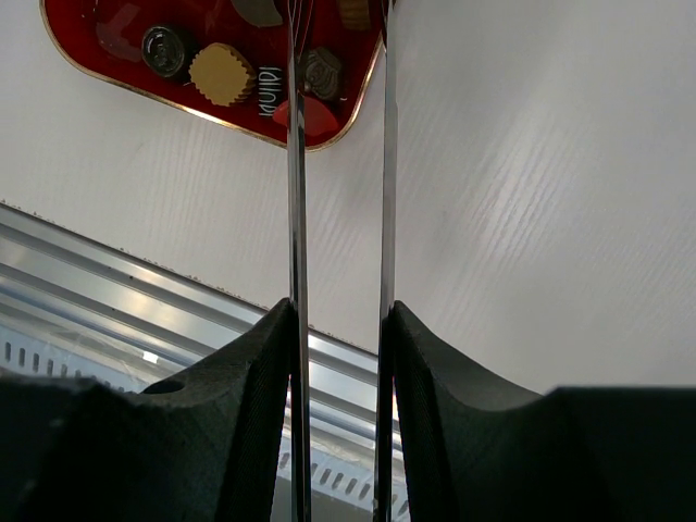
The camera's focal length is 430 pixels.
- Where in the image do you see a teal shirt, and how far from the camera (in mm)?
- Not in this picture.
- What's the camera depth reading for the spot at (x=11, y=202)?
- About 270 mm.
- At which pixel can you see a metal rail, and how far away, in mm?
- (x=162, y=306), 283 mm
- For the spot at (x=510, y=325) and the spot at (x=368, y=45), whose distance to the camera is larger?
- The spot at (x=510, y=325).
